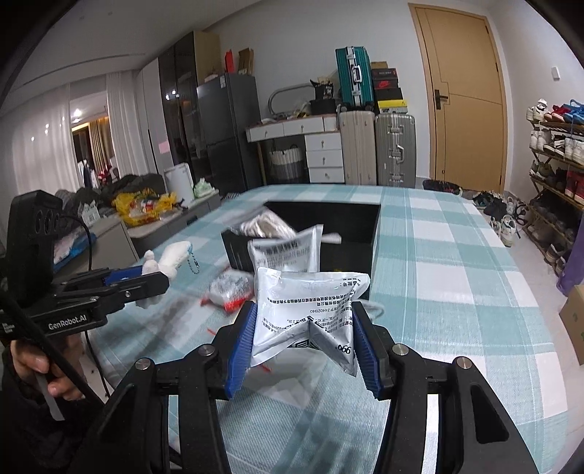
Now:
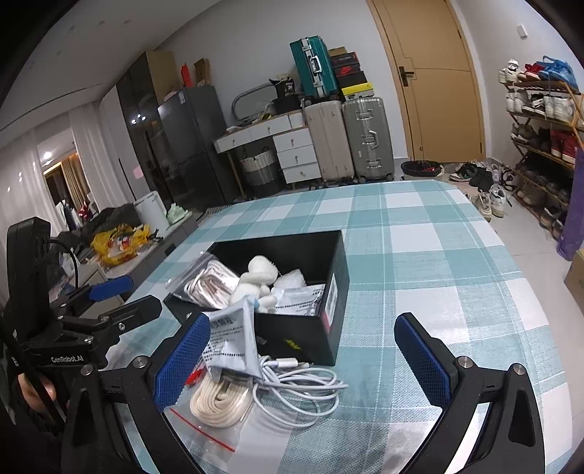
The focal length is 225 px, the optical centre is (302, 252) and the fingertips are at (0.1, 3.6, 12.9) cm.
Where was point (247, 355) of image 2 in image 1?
[310, 270]
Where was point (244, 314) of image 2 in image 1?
[312, 238]
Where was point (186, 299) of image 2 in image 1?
[243, 235]
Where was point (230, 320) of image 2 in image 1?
[295, 244]
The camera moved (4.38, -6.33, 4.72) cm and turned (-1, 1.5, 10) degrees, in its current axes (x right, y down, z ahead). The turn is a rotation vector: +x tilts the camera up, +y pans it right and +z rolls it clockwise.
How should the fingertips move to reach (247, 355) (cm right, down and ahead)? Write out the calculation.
In image 1: (310, 270)
Lens distortion: too large to triangulate
Estimated depth ≈ 14.8 cm
Right of the camera ≈ -4.1 cm
Down from the camera ≈ 7.5 cm
Offset = (right, down, depth) − fingertips = (-4.1, 7.5, 14.8) − (0.1, 3.6, 12.9) = (-4.2, 3.9, 1.9) cm
Between the fingers? no
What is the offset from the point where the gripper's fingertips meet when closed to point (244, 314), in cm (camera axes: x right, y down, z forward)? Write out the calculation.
In image 1: (312, 238)
Lens distortion: small
Without the rotation = (312, 238) rotated by (1, -1.5, -10) degrees = (303, 233)
Parallax in y = 233 − 314 = -81 px
Pixels from centre = 233 − 252 = -19 px
Depth = (focal length × move down − pixels from centre × move ahead) ÷ parallax = (225 × (-6.33) − (-19) × 4.72) ÷ (-81) = (-1424.25 − (-89.68)) ÷ (-81) = -1334.57 ÷ (-81) = 16.5 cm
Right of the camera ≈ -4.5 cm
Down from the camera ≈ 4.8 cm
Offset = (right, down, depth) − fingertips = (-4.5, 4.8, 16.5) − (0.1, 3.6, 12.9) = (-4.6, 1.2, 3.6) cm
Between the fingers? no
